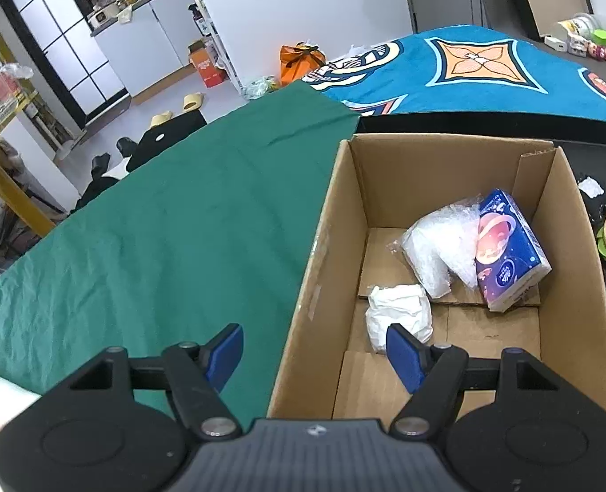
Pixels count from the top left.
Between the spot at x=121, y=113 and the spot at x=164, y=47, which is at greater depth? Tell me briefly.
I'd go with the spot at x=121, y=113.

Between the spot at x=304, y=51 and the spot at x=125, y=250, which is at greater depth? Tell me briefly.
I'd go with the spot at x=304, y=51.

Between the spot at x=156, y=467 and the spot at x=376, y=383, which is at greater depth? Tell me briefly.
I'd go with the spot at x=376, y=383.

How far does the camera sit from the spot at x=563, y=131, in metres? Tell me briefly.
0.256 m or so.

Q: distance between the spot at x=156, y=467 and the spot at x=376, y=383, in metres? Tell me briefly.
approx 0.173 m

